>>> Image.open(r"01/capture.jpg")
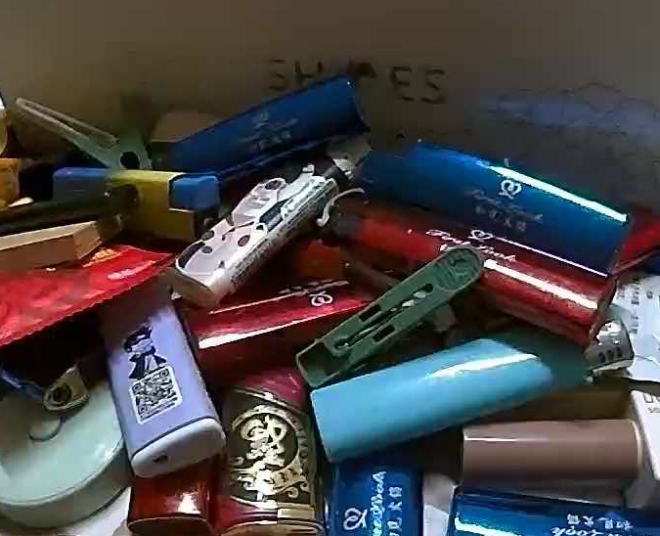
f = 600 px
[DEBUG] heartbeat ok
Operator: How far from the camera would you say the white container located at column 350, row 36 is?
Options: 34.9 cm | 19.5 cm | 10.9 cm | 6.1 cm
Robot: 19.5 cm
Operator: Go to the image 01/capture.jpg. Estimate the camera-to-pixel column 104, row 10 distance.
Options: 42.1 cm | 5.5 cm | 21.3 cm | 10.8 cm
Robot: 21.3 cm
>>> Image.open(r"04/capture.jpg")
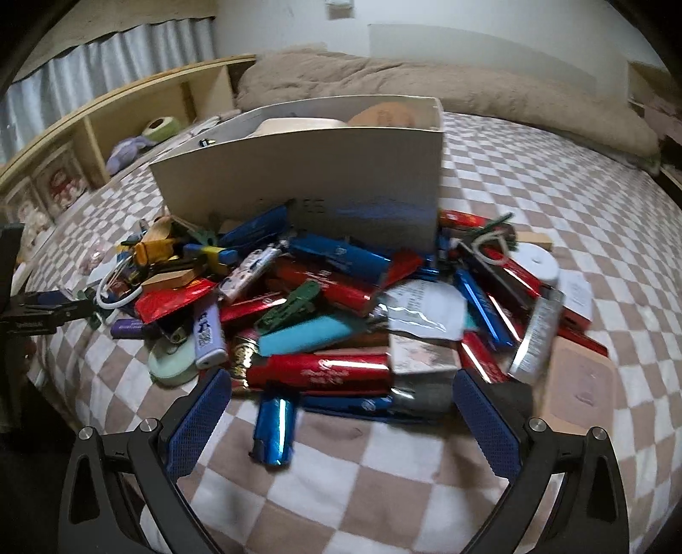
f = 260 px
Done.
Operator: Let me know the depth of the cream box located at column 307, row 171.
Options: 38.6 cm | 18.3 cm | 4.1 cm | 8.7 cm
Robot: 18.3 cm
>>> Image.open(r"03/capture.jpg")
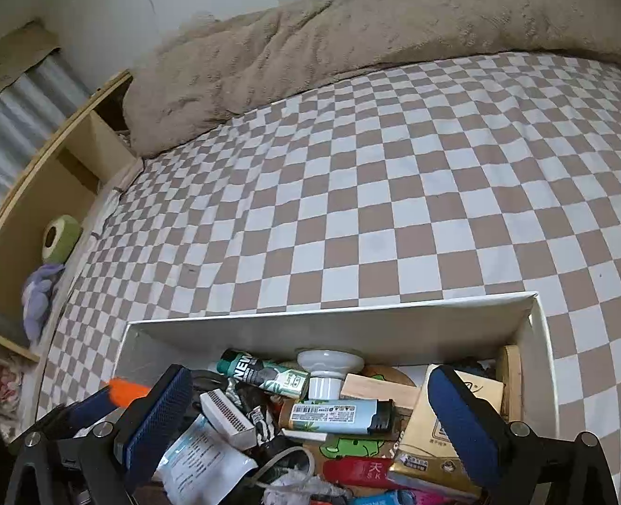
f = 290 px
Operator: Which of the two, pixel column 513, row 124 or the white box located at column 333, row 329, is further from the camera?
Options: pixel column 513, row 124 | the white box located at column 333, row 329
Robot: pixel column 513, row 124
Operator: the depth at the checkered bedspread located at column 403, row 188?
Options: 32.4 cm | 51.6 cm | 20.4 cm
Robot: 32.4 cm
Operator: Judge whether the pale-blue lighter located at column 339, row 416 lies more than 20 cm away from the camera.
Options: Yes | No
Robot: No
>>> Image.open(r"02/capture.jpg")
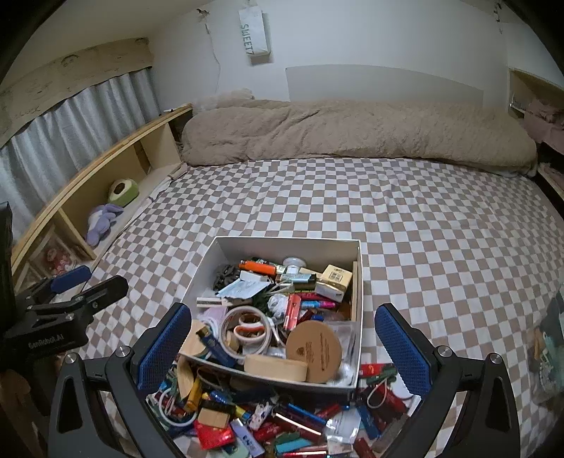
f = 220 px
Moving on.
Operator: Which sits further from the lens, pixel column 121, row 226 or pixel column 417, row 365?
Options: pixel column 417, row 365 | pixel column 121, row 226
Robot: pixel column 121, row 226
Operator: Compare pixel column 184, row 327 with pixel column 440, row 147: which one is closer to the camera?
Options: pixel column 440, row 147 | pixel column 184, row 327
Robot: pixel column 184, row 327
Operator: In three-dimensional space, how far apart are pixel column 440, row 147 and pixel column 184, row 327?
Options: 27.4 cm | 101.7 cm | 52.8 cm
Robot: 101.7 cm
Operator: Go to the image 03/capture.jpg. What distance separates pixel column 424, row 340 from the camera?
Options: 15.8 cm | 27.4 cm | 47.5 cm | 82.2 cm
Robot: 15.8 cm
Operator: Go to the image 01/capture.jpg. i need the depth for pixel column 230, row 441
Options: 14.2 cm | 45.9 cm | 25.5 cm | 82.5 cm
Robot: 14.2 cm
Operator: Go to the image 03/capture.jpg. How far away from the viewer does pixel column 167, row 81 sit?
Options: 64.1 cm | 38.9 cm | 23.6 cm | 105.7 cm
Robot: 64.1 cm
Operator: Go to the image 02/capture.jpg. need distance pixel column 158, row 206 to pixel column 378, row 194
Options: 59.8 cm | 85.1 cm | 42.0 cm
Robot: 85.1 cm
